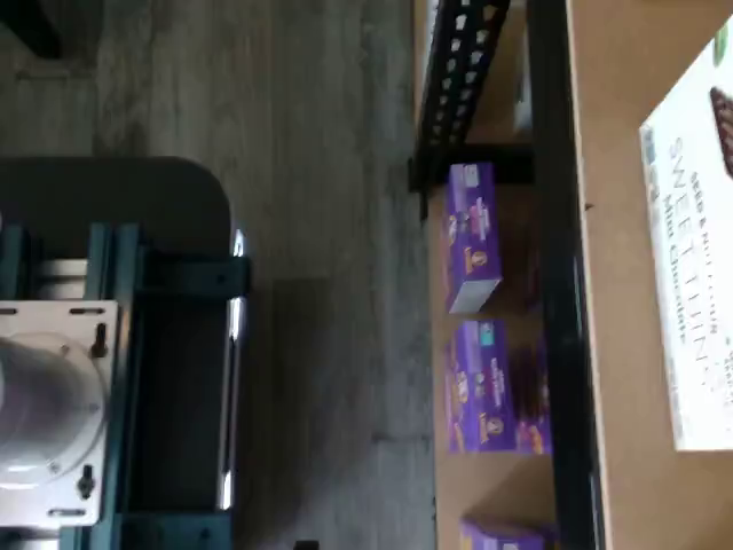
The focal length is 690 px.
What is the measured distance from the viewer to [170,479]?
653 millimetres

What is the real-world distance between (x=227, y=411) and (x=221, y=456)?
0.145ft

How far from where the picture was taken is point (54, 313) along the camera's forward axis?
2.026 ft

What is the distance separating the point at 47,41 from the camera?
1086 millimetres

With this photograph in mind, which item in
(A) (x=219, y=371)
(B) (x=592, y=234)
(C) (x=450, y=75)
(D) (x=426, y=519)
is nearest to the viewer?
(B) (x=592, y=234)

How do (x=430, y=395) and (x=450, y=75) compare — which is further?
(x=430, y=395)

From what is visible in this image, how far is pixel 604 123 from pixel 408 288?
2.391 feet

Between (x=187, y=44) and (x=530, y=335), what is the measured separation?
72.3cm

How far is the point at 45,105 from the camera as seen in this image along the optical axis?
110.6 cm

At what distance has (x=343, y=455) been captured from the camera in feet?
3.217

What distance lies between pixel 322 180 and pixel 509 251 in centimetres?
31.5

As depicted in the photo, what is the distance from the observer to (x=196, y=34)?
3.747ft

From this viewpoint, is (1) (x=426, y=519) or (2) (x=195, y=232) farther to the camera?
(1) (x=426, y=519)

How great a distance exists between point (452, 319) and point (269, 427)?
0.304 metres

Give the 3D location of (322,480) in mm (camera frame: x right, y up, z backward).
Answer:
(-76, -271, -972)

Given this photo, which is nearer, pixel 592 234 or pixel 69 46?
pixel 592 234

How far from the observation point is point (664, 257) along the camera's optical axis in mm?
288

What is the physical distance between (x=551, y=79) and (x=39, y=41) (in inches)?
38.65

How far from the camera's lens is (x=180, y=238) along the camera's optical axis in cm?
70.4

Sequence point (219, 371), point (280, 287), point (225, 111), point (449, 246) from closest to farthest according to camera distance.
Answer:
point (219, 371)
point (449, 246)
point (280, 287)
point (225, 111)

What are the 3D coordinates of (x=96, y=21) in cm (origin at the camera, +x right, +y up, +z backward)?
(-46.1, 43.8, -114.6)

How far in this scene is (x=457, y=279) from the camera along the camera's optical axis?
0.799 meters

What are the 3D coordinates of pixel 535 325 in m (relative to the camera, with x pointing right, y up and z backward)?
(0.218, -0.052, -0.944)
